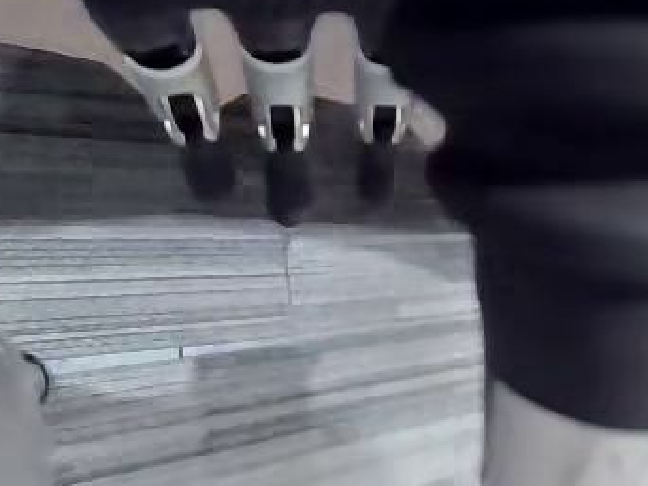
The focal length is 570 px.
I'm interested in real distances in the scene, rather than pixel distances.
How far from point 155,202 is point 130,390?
0.184 m

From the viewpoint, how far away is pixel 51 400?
0.501m

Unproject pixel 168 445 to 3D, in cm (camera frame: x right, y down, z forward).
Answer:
(-15.1, 19.7, 54.4)

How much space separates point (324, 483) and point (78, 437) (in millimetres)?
271

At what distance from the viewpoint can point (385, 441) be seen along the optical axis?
67.8 centimetres

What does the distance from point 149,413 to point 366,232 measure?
325 millimetres

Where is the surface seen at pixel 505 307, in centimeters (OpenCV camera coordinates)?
(2.3, 0.8, 7.0)

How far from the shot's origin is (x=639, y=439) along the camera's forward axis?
0.216 ft

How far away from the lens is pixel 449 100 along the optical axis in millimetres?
66

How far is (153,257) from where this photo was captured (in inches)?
22.19

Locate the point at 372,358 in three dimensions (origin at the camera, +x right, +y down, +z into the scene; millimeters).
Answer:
(59, 142, 683)

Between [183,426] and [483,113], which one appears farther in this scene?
[183,426]

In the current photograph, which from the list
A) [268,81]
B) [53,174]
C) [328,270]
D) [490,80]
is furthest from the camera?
[328,270]

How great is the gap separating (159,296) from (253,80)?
45.9 cm

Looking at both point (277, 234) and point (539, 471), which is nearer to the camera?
point (539, 471)

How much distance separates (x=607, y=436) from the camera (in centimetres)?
6.7

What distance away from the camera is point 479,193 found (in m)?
0.066

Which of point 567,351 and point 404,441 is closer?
point 567,351

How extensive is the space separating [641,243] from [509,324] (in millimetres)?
19

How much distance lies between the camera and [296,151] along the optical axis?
0.172m

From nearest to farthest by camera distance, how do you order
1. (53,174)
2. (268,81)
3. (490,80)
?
(490,80), (268,81), (53,174)

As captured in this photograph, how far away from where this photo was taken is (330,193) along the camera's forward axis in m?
0.683
